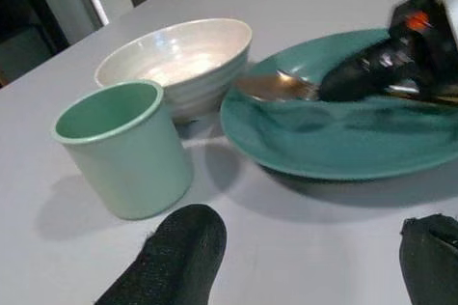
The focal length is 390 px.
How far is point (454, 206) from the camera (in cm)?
25.2
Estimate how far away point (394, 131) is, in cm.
31.0
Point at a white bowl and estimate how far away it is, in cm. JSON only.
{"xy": [195, 58], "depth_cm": 44.0}
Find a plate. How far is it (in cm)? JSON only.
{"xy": [377, 137], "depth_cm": 31.1}
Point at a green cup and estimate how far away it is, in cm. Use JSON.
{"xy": [118, 134], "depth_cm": 25.3}
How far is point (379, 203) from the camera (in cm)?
26.7
